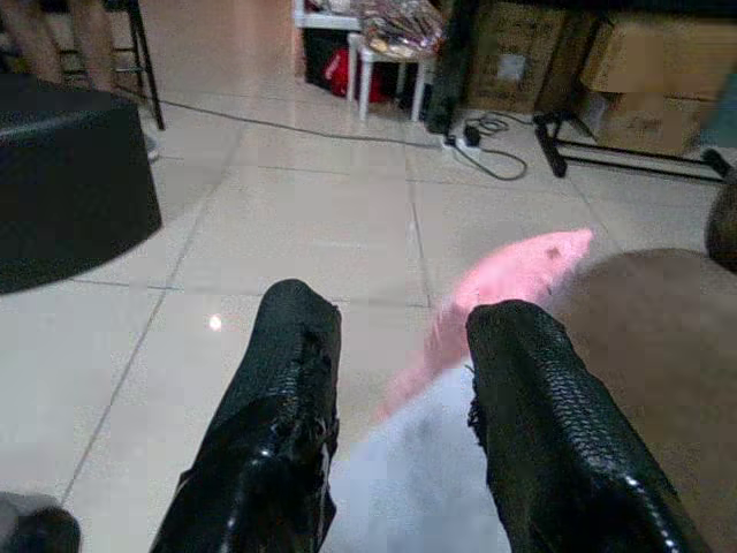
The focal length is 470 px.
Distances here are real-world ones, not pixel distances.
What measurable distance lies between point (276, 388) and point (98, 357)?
942 mm

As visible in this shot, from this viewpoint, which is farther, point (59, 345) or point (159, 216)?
point (159, 216)

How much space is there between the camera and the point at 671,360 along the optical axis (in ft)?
1.349

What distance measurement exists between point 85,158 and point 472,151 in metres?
1.109

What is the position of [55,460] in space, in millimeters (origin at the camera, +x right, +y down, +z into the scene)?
(-478, 284, 721)

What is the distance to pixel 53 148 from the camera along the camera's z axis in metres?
0.872

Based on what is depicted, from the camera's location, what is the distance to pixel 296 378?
0.212 feet

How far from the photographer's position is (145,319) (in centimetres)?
93.1

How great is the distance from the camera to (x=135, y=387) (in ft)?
2.700

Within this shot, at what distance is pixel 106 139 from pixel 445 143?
1.008 m

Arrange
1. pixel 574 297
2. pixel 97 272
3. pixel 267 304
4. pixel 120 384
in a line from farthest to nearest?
1. pixel 97 272
2. pixel 120 384
3. pixel 574 297
4. pixel 267 304

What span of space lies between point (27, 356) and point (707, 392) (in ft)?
3.292

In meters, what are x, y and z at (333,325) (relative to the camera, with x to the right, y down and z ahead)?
(-0.007, 0.009, 0.085)

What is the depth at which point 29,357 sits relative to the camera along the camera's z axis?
84.7cm

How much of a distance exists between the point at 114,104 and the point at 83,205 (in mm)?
212

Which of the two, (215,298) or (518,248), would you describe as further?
(215,298)

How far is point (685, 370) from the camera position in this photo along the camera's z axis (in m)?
0.400

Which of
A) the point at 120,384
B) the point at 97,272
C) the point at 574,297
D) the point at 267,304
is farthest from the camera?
the point at 97,272

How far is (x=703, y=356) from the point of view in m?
0.412

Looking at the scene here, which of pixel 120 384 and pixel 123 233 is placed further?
pixel 123 233

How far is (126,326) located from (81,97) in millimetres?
459

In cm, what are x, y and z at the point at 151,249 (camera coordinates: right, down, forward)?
(-50.1, -5.5, 108.1)

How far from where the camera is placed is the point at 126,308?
3.111 feet
